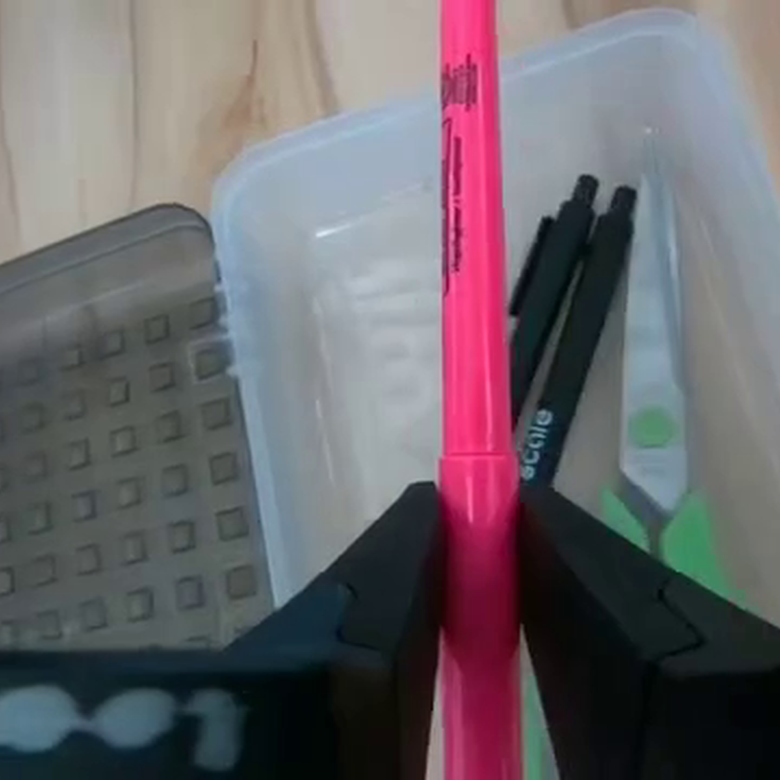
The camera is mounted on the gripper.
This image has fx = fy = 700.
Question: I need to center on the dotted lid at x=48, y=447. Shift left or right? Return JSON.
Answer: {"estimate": "left"}

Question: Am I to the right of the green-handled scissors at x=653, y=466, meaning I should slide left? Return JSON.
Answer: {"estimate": false}

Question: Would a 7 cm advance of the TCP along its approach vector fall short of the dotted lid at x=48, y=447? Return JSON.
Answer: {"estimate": true}

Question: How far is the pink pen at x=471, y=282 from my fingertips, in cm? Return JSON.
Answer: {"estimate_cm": 3.7}

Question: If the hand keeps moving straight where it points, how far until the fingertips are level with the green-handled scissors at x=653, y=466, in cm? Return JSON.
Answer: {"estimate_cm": 6.0}

